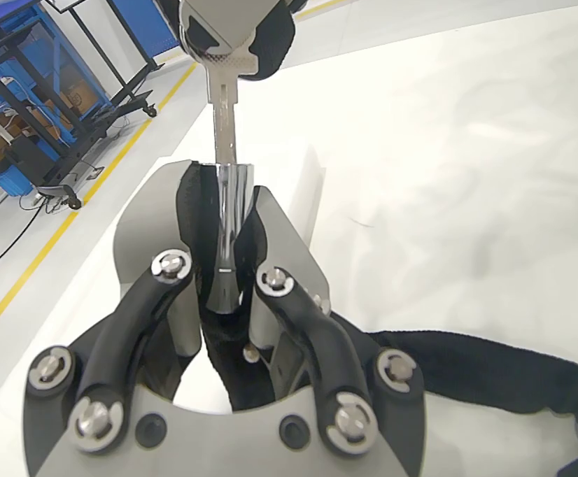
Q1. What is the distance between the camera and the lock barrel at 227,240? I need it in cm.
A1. It's 11.9 cm away.

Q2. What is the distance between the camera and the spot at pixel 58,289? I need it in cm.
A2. It's 140.4 cm away.

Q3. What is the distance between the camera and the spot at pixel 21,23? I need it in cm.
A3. It's 185.4 cm away.

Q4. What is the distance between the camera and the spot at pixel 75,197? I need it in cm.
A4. It's 177.9 cm away.

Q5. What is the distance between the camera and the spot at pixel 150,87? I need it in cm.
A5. It's 285.7 cm away.

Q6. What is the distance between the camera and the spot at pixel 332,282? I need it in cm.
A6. It's 27.8 cm away.

